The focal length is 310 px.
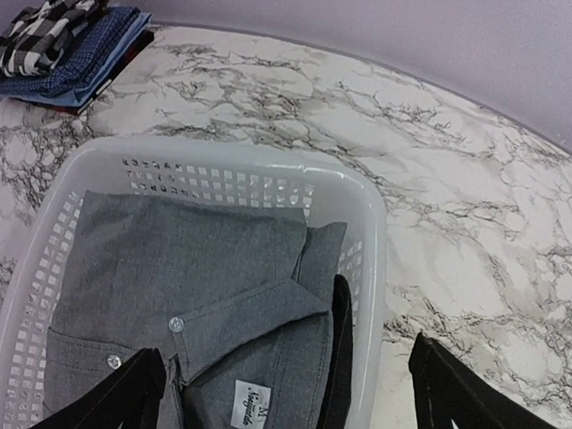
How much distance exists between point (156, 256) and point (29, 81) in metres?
0.381

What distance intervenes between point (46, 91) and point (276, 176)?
1.262ft

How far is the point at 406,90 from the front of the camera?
1.337ft

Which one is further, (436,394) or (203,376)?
(203,376)

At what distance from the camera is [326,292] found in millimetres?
184

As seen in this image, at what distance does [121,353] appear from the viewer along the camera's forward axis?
19.6cm

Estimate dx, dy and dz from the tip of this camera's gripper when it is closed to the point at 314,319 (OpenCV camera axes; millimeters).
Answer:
(19, 8, 71)

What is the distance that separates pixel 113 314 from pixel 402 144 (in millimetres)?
362

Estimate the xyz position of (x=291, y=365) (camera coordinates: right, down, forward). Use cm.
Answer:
(0.7, 8.5, 15.7)

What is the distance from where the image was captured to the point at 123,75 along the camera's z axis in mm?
426

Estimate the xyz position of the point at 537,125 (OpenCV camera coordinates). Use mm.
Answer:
(457, -152, 394)

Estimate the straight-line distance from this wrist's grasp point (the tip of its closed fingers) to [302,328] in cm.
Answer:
7.3

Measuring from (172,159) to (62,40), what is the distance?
33.6 centimetres

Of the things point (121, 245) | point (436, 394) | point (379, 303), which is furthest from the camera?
point (121, 245)

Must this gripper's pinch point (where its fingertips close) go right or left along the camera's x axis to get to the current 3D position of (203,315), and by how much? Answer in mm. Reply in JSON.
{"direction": "left", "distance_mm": 55}

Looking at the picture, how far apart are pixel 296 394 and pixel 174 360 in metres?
0.093

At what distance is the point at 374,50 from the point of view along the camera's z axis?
438mm

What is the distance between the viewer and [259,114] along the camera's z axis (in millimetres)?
378

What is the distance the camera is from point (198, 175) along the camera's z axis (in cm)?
23.3

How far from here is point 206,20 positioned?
49.4 centimetres

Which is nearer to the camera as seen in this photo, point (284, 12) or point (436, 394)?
point (436, 394)

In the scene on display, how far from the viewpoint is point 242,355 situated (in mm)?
171

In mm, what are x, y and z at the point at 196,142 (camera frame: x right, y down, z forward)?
(-63, -53, 227)

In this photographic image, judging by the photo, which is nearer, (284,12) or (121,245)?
(121,245)

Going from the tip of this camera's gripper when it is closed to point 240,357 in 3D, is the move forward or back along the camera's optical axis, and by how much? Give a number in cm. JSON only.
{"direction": "forward", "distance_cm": 7.7}

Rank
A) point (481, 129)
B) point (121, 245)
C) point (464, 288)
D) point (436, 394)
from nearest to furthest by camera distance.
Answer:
point (436, 394)
point (121, 245)
point (464, 288)
point (481, 129)

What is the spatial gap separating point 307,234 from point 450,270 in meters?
0.175
